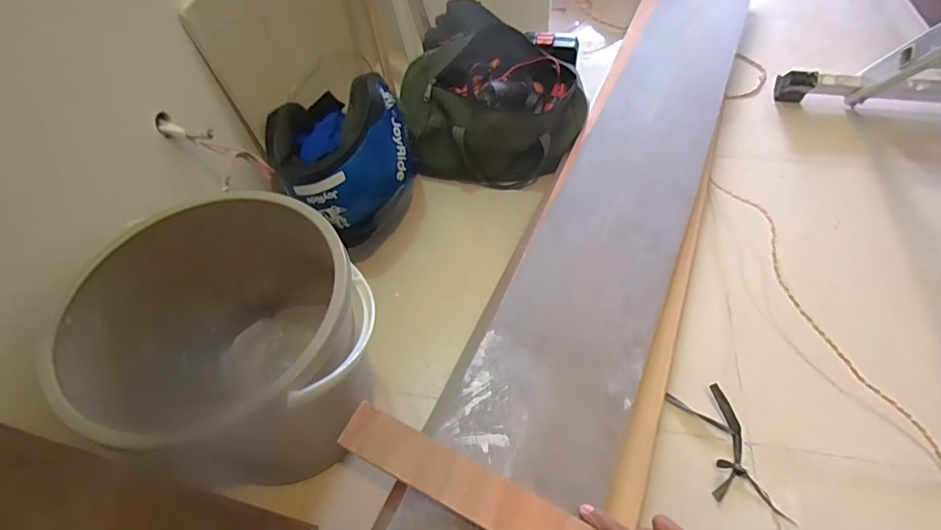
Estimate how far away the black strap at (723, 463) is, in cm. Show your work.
Opposite edges: (714, 382), (794, 525)
True span ≈ 22.2 cm
Span in the image = √((794 − 714)² + (525 − 382)²) = 164 px
Focal length ≈ 480 px
Distance from the camera = focal length × true span / span in the image = 480 × 22.2 / 164 = 65.0 cm
